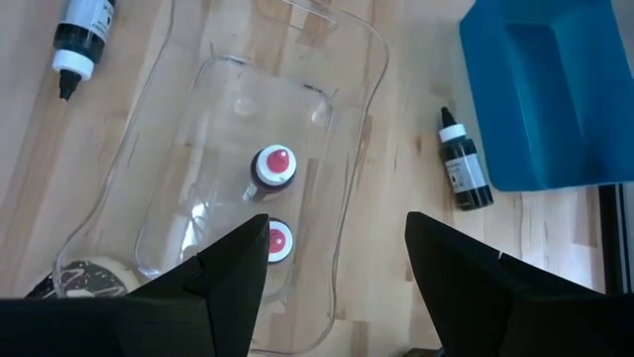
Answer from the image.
the black bottle located at <472, 189> length estimate = 4.6 inches
the black bottle located at <472, 189> observed depth = 13.6 inches
